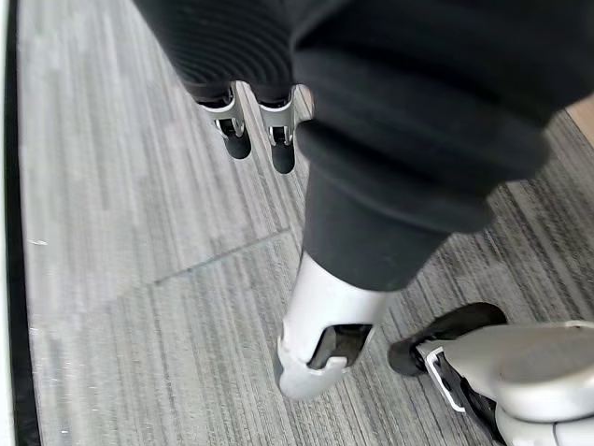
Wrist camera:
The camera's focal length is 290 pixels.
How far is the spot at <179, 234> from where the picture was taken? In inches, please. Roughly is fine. 25in
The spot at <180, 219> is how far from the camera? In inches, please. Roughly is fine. 25in
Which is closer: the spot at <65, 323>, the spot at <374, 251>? the spot at <374, 251>
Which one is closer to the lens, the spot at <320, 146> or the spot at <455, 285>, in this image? the spot at <320, 146>
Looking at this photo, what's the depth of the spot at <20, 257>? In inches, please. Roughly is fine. 28in
